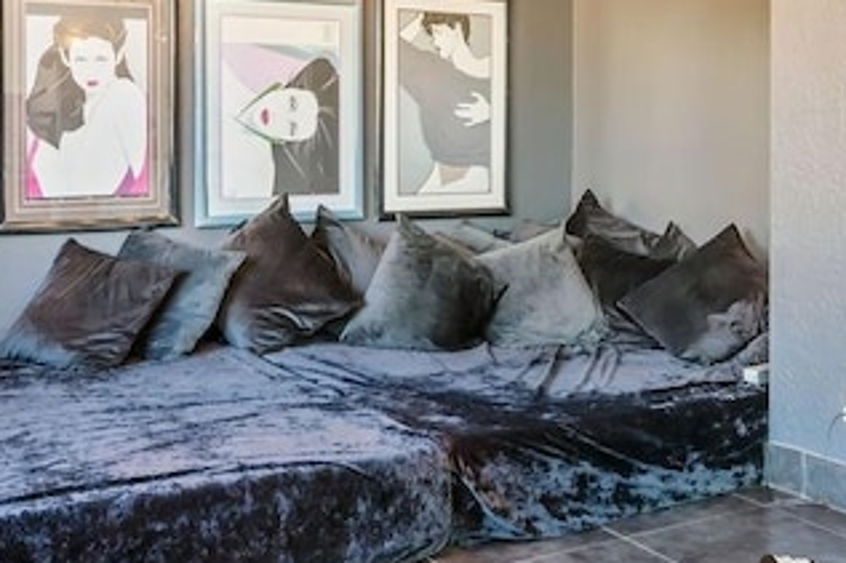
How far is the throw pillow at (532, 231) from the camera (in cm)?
536.3
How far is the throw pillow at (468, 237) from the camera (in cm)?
519.7
